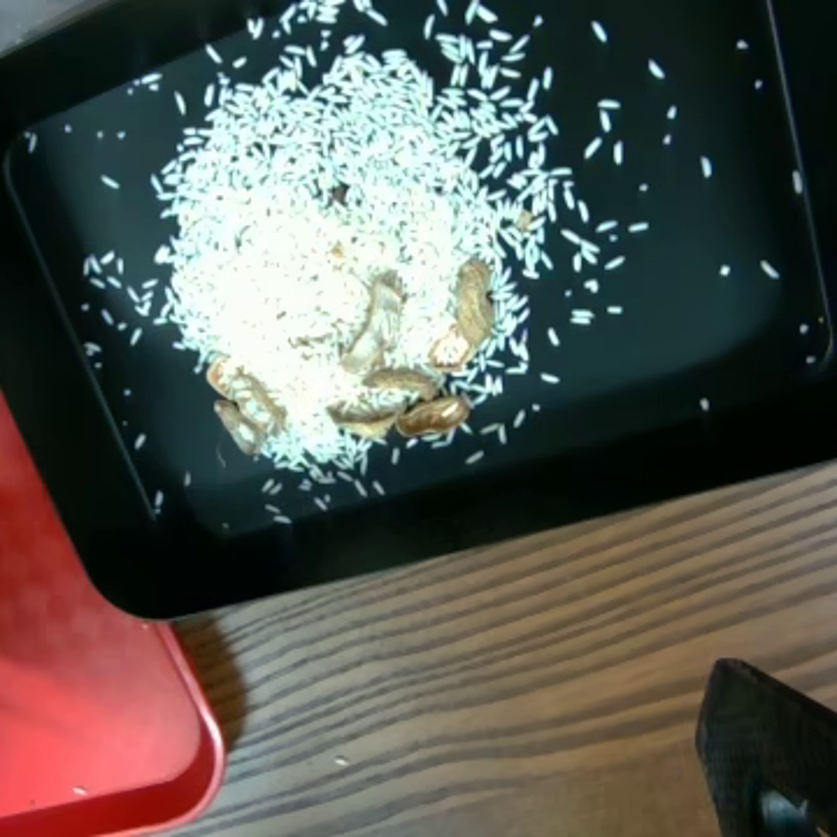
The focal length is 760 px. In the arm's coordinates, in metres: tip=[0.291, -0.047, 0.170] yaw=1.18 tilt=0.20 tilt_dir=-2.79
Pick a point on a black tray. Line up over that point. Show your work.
Black tray: pixel (812, 394)
Spot straight below the gripper: (409, 380)
Error right in the image ≈ 0.131 m
Error up in the image ≈ 0.000 m
Image right, in the arm's axes = (cos(yaw), sin(yaw)) = (cos(1.18), sin(1.18)) = (0.381, 0.925)
Image up, in the arm's axes = (-sin(yaw), cos(yaw)) = (-0.925, 0.381)
Move = error right * image right + error up * image up = 0.131 * (0.381, 0.925) + 0.000 * (-0.925, 0.381) = (0.050, 0.121) m
Target = tip + move = (0.291, -0.047) + (0.050, 0.121) = (0.341, 0.074) m
Length of the move = sqrt(0.050^2 + 0.121^2) = 0.131 m
Lined up to begin with (within 0.02 m)? 0.131 >= 0.02, so no
